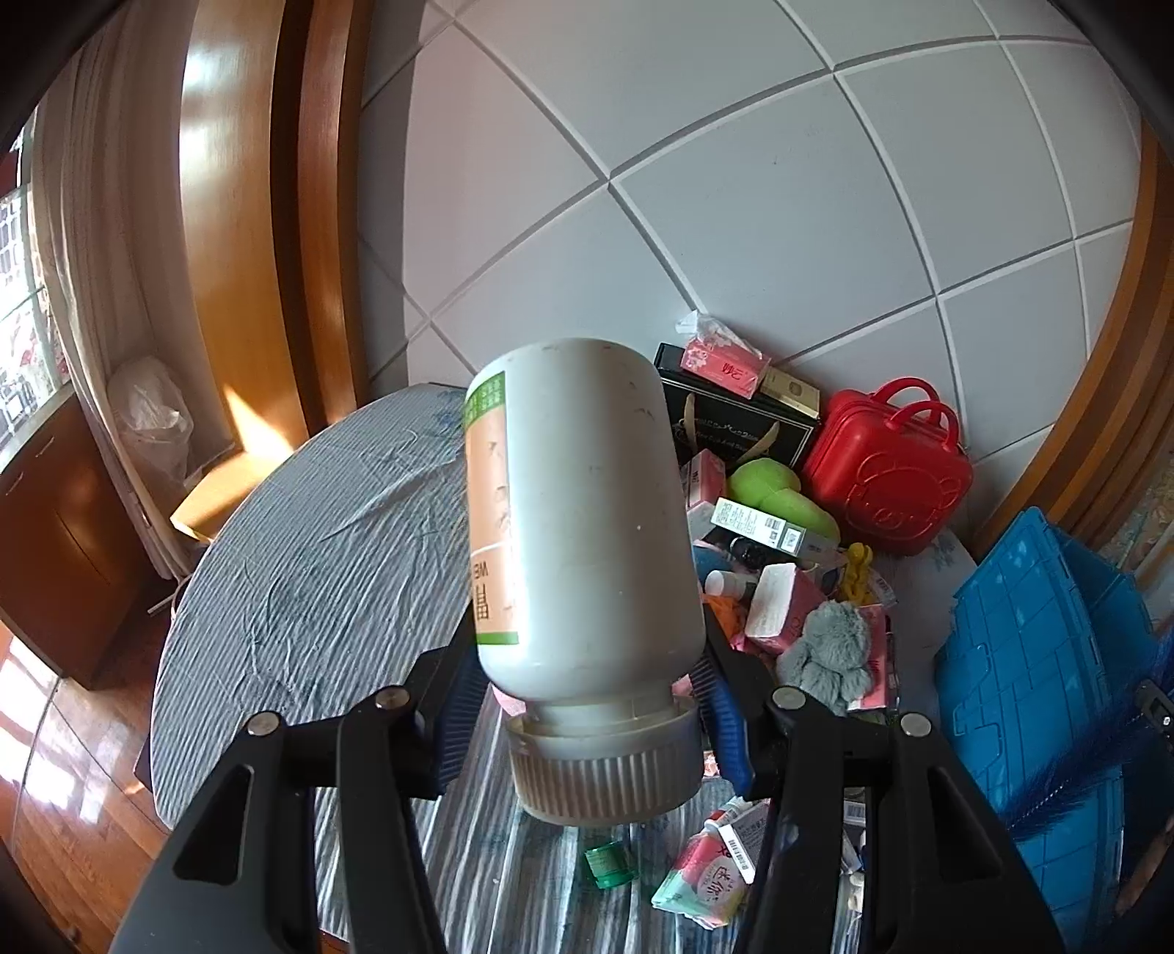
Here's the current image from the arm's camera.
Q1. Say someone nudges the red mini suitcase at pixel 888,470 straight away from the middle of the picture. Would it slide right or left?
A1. right

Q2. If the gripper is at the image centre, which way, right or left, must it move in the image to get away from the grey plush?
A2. left

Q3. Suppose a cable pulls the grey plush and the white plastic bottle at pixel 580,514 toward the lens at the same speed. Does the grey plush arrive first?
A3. no

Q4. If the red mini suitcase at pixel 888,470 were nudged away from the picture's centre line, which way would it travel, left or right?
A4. right

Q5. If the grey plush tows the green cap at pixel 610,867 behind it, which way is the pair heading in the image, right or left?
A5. right

